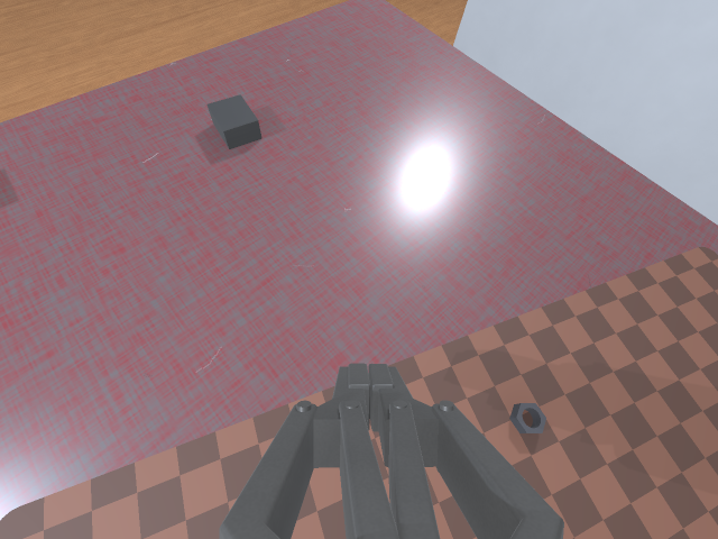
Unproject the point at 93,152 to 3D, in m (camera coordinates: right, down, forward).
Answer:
(-0.210, -0.093, 0.266)

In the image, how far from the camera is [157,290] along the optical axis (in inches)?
8.65

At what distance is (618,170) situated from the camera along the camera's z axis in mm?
314

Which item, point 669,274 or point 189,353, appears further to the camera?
point 669,274

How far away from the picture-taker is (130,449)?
0.178m

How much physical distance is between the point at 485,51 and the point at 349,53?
378 millimetres

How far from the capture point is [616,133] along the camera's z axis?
524mm

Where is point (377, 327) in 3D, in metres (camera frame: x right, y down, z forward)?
(0.012, 0.038, 0.222)

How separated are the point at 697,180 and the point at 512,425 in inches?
20.89

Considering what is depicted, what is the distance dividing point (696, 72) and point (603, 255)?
0.365m

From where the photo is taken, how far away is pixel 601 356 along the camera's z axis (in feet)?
0.745

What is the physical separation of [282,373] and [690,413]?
26.0cm

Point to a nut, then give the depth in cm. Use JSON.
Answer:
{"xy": [535, 416], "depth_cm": 20.1}

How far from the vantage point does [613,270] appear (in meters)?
0.261

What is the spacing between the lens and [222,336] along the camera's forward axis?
21.0 centimetres

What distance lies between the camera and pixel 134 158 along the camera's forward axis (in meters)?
0.267

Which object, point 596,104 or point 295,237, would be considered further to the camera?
point 596,104

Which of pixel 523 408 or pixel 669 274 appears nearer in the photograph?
pixel 523 408

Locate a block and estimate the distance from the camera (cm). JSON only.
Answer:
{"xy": [235, 121], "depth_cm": 26.9}
